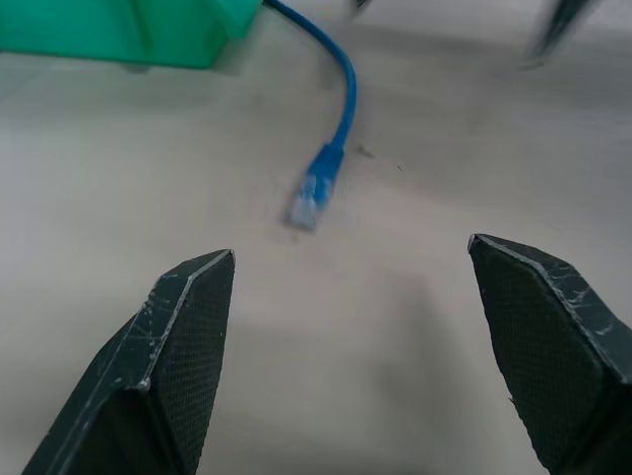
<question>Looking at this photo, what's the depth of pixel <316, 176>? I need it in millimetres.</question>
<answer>153 mm</answer>
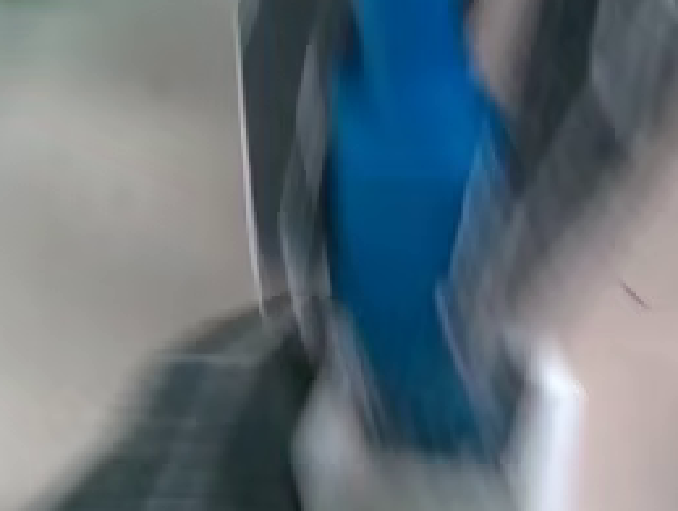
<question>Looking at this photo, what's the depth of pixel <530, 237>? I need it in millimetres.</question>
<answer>72 mm</answer>
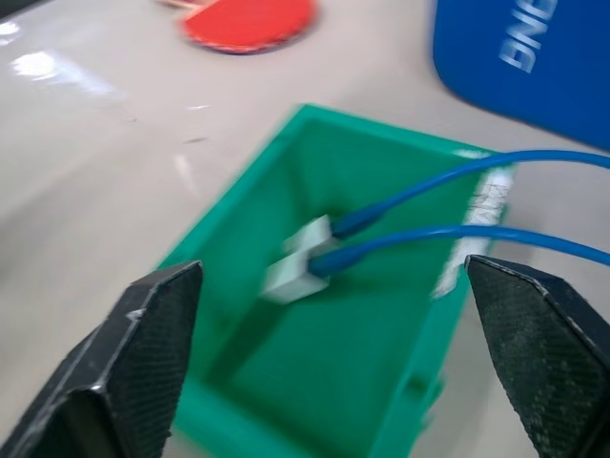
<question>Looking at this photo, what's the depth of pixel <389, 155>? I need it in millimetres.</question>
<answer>197 mm</answer>
